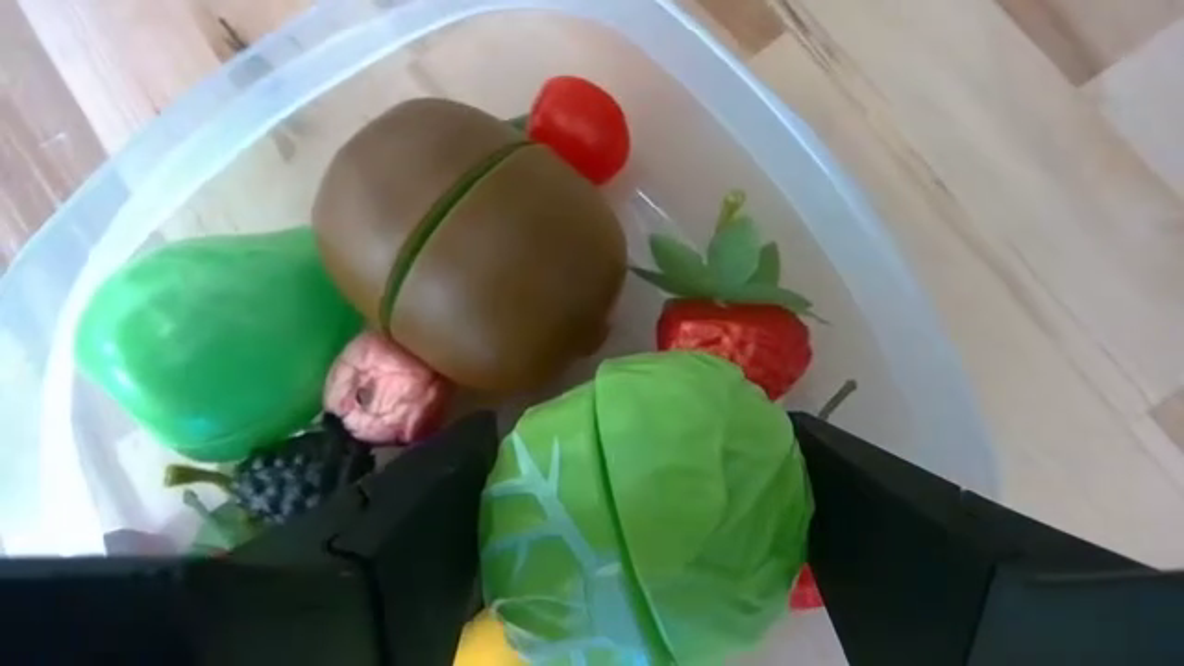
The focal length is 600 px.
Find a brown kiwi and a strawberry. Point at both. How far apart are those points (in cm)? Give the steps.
Brown kiwi: pixel (470, 241), depth ≈ 10.8 cm
Strawberry: pixel (742, 333), depth ≈ 12.0 cm
Difference in the image plane ≈ 5.4 cm
Depth difference = 12.0 − 10.8 = 1.2 cm
Straight-line distance = √(difference in the image plane² + depth difference²) = √(5.4² + 1.2²) = 5.5 cm
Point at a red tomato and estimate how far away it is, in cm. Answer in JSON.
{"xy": [578, 126], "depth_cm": 13.0}
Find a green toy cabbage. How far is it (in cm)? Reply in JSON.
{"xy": [646, 500], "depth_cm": 7.9}
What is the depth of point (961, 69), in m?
0.15
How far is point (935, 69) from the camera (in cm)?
14.7
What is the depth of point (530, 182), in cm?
11.2
